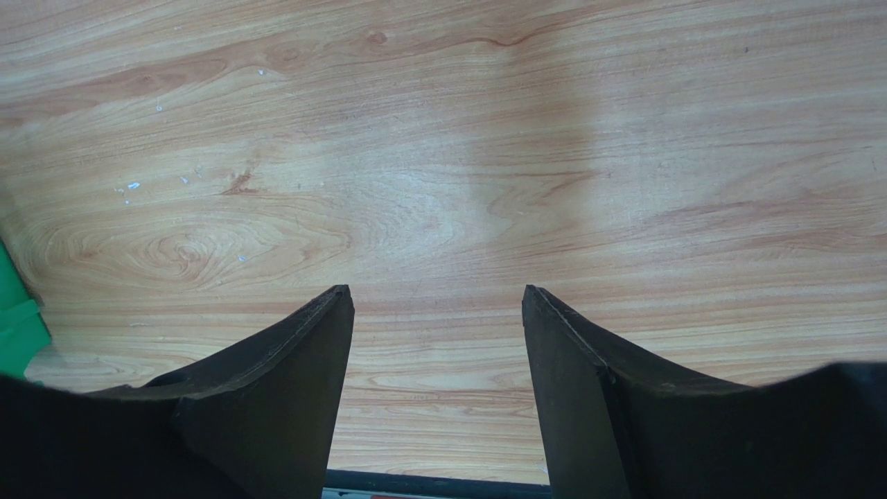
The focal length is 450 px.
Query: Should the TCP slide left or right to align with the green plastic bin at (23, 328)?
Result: left
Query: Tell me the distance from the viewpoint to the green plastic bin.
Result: 312 mm
